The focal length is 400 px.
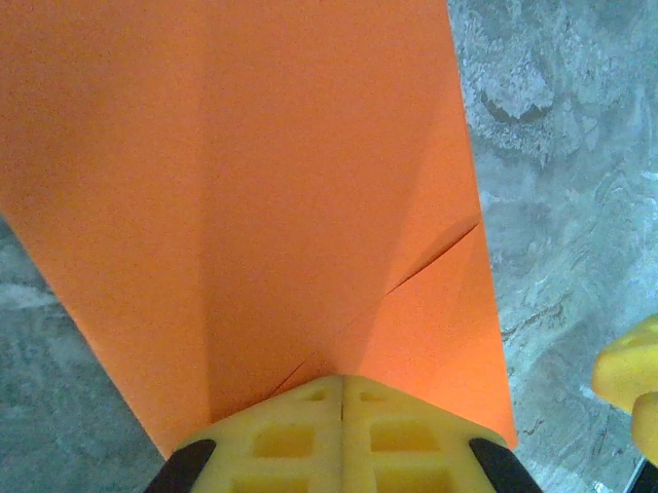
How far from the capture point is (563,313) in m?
0.16

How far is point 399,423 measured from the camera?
0.07 meters

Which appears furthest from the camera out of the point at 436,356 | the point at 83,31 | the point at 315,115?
the point at 436,356

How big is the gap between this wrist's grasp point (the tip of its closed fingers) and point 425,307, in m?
0.03

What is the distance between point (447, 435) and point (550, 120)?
0.12 metres

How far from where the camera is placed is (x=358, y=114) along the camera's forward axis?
86 millimetres

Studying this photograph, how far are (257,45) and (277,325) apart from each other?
52 millimetres

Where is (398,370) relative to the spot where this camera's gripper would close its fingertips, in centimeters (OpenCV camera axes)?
(1.6, -0.3, 1.3)

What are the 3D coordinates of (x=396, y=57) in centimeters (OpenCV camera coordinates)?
(1.4, -4.2, 8.9)

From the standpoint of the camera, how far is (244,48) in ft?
0.23

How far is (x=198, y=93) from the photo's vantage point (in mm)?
66

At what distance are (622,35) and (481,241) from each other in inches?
4.42

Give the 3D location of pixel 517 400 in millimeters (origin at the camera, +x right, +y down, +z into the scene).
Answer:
(69, 58, 151)

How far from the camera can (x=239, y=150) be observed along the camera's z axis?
0.07m

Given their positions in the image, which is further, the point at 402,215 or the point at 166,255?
the point at 402,215

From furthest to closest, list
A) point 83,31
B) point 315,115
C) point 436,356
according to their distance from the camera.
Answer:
1. point 436,356
2. point 315,115
3. point 83,31

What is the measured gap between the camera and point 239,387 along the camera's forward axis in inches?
3.08

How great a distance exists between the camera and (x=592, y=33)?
142 mm

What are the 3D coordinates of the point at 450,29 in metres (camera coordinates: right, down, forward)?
(0.029, -0.054, 0.098)

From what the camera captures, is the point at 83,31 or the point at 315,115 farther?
the point at 315,115

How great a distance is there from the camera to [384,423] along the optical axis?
0.229 feet

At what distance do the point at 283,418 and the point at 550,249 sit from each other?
121mm

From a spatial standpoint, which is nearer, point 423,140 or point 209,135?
point 209,135

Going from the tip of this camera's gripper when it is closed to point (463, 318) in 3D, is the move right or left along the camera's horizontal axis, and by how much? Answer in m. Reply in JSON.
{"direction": "right", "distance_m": 0.037}

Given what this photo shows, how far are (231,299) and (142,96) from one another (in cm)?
3.7

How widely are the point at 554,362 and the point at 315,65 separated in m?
0.15

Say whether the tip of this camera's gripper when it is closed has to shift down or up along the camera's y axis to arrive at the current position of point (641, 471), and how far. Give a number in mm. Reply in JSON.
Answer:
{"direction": "down", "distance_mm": 127}
